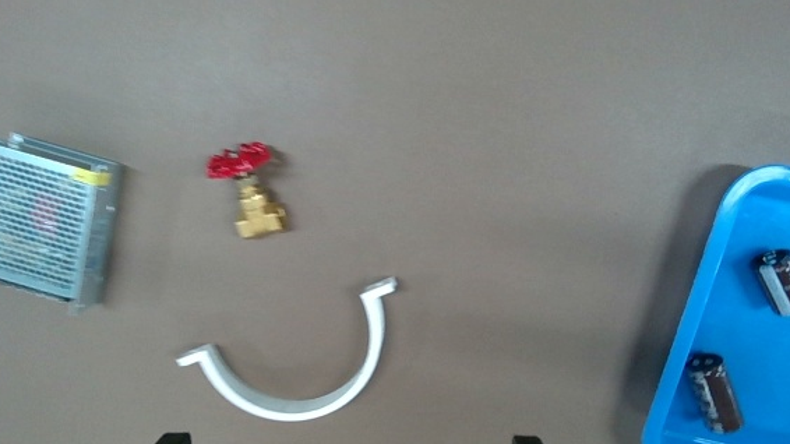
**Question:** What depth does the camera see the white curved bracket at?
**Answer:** about 47 cm

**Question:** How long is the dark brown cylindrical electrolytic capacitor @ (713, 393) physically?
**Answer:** about 7 cm

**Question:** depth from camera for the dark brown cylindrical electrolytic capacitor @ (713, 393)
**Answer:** about 44 cm

